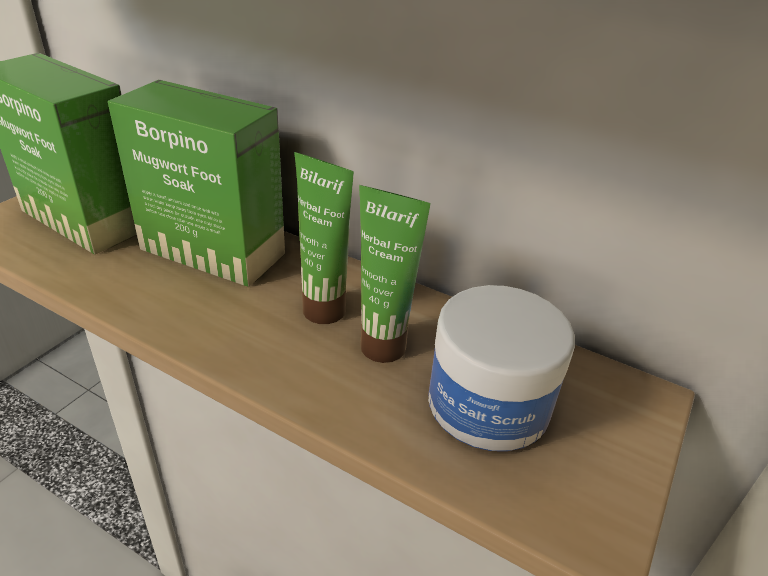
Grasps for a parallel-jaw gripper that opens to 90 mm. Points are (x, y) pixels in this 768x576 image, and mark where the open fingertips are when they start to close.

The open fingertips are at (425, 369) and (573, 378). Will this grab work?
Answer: Yes

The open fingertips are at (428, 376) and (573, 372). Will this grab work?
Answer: Yes

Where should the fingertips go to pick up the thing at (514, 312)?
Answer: [[427, 345], [571, 381]]

